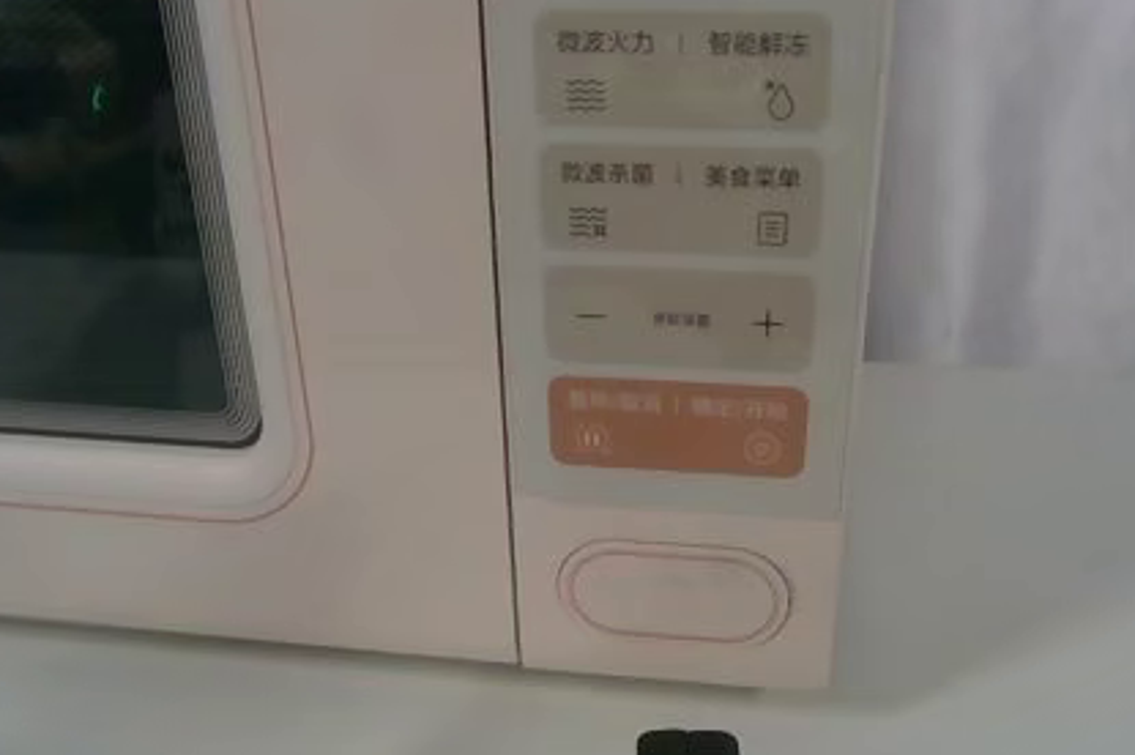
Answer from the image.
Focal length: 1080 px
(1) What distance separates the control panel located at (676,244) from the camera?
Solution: Close to 8.9in.
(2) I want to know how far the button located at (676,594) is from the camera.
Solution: I'd estimate 10.4in.
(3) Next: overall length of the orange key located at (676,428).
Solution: 2.3in or so.
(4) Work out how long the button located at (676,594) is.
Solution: About 2.3in, I think.
